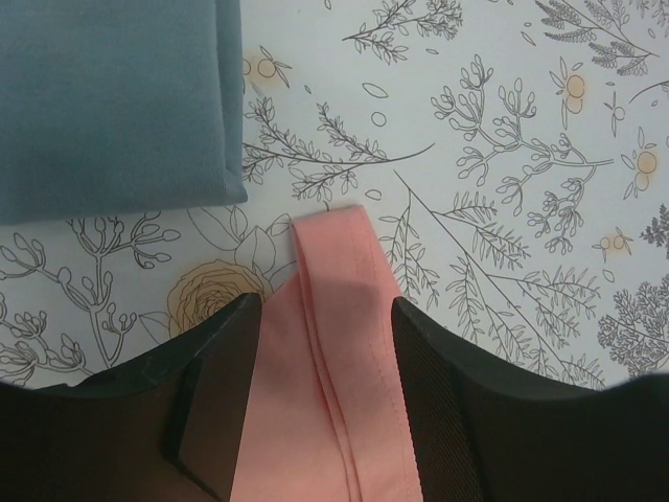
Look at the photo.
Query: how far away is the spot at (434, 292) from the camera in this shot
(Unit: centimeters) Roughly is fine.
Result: The camera is separated from the spot at (434, 292) by 18 cm.
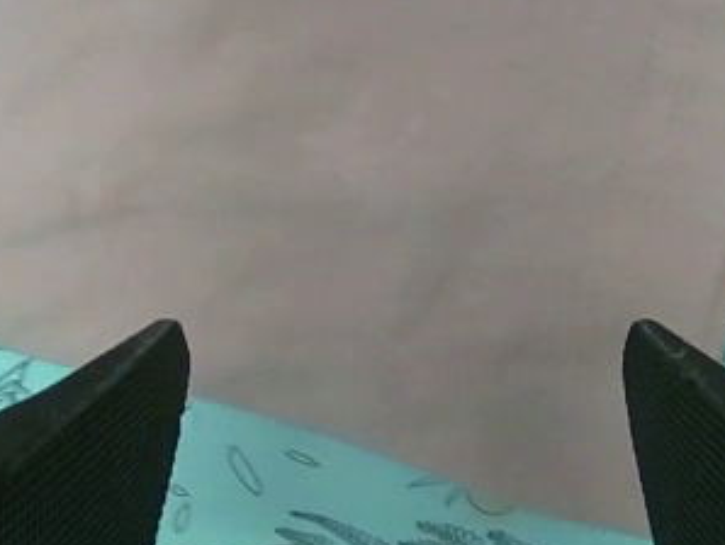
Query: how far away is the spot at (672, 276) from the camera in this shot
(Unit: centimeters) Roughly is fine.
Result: The camera is separated from the spot at (672, 276) by 19 cm.
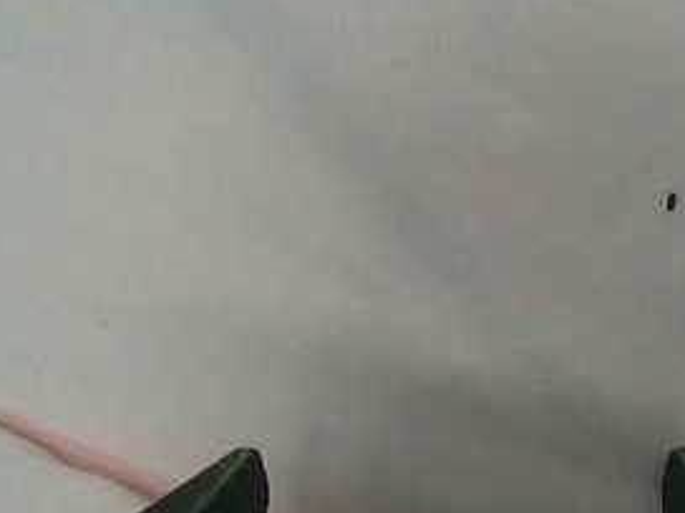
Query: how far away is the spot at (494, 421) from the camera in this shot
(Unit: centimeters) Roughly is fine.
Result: The camera is separated from the spot at (494, 421) by 15 cm.
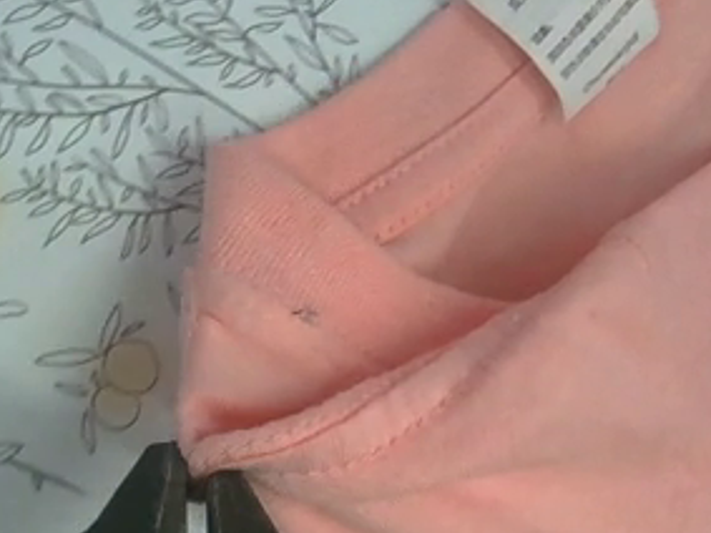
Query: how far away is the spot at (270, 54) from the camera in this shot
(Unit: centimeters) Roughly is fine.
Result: The camera is separated from the spot at (270, 54) by 18 cm.
